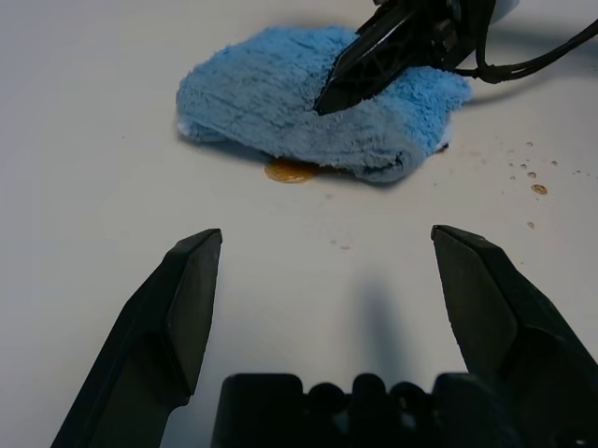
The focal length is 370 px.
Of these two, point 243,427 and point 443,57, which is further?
point 443,57

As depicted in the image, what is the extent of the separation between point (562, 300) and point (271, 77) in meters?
0.192

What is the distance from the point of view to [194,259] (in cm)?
10.0

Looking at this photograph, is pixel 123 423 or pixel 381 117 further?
pixel 381 117

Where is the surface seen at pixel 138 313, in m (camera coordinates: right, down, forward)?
(-0.035, 0.019, 0.081)

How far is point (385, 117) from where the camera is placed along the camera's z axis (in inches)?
7.89

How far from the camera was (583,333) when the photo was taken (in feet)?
0.569

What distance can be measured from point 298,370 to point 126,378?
0.096 meters

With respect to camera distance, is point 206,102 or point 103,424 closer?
point 103,424

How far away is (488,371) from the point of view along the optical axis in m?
0.087

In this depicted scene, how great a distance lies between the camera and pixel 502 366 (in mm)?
82

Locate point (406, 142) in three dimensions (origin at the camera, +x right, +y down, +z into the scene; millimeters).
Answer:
(58, -45, 198)

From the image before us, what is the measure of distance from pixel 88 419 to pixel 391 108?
7.51 inches

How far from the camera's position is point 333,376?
154mm

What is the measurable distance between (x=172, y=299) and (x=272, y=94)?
15.3 cm

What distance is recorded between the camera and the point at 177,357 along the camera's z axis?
0.082 m

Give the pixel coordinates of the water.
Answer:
[287,171]

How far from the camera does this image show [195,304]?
9.8 centimetres
